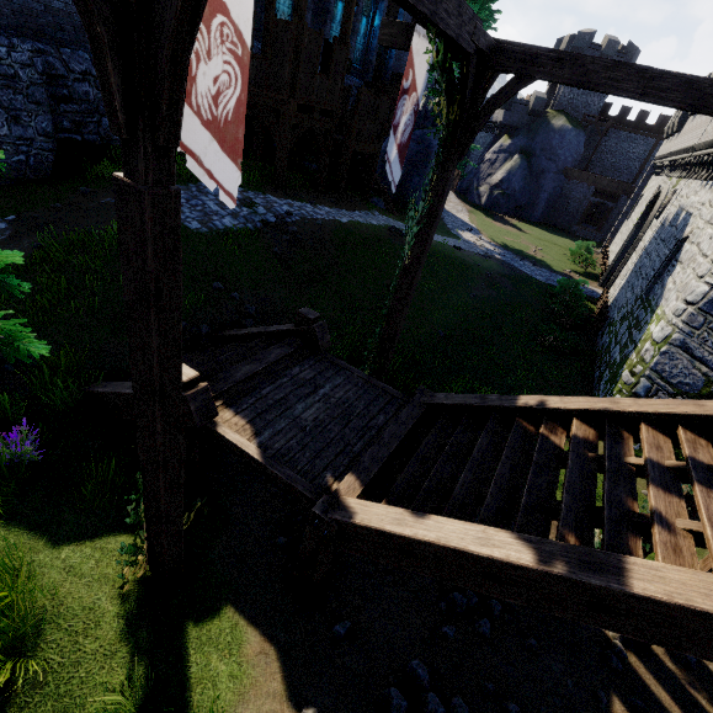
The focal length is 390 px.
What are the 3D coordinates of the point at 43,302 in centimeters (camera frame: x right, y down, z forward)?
(-631, -108, 778)

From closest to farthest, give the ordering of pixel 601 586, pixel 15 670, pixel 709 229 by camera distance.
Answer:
pixel 601 586, pixel 15 670, pixel 709 229

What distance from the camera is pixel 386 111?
20.0 m

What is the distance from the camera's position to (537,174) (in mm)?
44270

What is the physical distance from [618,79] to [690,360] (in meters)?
7.93

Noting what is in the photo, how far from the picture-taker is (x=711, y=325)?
9918 millimetres

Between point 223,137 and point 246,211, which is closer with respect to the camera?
point 223,137

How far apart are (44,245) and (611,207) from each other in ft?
162

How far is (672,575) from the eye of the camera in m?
3.12

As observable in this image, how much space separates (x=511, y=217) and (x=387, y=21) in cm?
4214

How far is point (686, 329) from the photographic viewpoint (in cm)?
1042

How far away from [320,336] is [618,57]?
176ft

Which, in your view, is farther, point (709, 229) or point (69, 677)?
point (709, 229)

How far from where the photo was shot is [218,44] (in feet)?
9.81

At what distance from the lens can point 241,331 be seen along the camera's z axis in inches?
346

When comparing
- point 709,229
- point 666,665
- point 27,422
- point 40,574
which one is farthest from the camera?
point 709,229

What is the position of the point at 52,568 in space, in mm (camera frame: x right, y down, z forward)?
(-3562, 2479, 4454)

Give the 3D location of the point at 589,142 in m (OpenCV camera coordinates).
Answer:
(27.15, -25.03, 47.50)

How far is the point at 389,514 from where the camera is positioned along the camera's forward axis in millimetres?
4440

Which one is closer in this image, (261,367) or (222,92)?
(222,92)

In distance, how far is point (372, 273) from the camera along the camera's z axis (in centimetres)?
1523

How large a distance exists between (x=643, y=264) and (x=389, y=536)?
1975 centimetres

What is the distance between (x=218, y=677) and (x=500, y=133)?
56283mm
